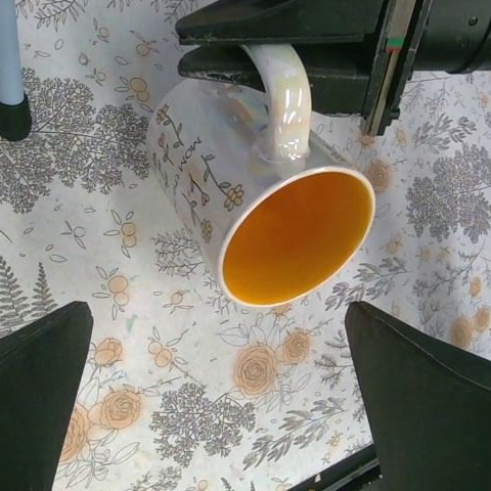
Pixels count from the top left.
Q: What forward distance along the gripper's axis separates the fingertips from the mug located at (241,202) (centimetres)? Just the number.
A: 5.3
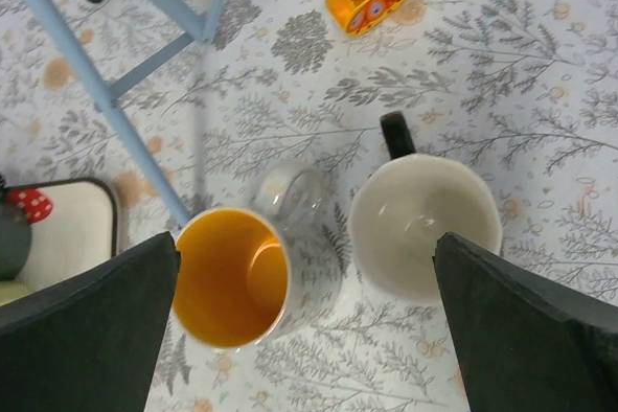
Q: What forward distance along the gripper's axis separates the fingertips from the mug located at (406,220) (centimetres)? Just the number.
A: 11.5
